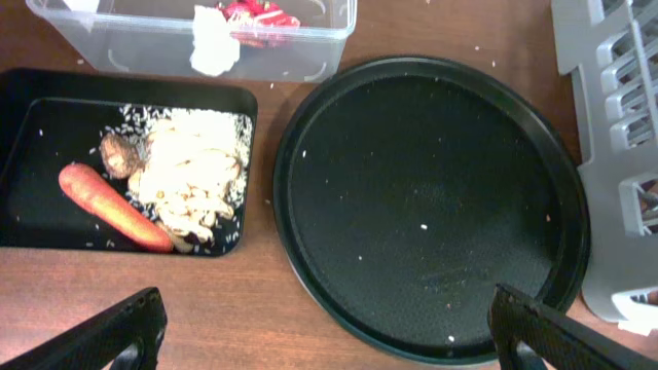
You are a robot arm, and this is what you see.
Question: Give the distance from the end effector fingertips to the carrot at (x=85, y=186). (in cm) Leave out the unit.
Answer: 32.2

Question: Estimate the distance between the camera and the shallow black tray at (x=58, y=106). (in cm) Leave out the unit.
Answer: 37.6

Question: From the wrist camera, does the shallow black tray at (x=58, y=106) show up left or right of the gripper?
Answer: left

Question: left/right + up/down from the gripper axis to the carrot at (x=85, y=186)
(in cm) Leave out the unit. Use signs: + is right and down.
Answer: -23.3, 6.8

